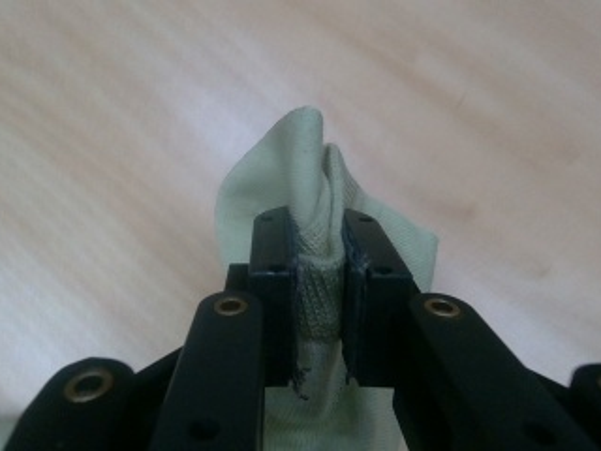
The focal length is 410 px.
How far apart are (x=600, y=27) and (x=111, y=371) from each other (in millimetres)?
321

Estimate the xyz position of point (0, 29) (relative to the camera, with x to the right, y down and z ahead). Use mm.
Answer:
(-164, -108, 210)

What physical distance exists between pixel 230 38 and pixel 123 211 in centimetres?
11.4

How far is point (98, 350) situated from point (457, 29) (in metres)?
0.255

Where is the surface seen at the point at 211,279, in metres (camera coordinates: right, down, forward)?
(-0.040, 0.024, 0.180)

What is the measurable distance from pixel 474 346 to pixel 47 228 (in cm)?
18.4

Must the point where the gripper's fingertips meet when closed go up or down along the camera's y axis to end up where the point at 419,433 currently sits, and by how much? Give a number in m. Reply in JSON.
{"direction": "down", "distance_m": 0.028}

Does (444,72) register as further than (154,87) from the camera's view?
Yes

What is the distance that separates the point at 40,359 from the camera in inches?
6.37

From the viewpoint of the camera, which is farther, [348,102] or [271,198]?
[348,102]

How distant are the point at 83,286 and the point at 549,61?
0.906ft

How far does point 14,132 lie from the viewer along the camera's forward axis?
0.630 feet

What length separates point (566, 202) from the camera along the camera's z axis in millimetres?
214

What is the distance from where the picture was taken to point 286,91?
217 mm

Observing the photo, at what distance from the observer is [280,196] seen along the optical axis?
4.80 inches

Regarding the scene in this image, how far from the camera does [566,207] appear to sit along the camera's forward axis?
0.213 meters

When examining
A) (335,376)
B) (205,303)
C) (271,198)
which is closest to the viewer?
(205,303)

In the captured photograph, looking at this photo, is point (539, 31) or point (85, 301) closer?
point (85, 301)

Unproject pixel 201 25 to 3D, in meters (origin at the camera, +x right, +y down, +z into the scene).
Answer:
(-0.056, -0.113, 0.226)

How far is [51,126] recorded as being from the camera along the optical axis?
7.69 inches

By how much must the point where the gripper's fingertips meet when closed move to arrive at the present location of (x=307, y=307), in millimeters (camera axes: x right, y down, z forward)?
(1, 12, -19)

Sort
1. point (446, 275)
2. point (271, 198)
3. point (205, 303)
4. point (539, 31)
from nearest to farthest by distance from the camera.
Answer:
point (205, 303) → point (271, 198) → point (446, 275) → point (539, 31)

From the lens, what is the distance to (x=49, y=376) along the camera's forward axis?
160mm

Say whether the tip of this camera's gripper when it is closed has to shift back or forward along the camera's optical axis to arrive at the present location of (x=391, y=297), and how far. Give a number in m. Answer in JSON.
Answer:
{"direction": "back", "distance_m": 0.035}

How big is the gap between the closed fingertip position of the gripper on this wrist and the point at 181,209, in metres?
0.096

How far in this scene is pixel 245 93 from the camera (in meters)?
0.214
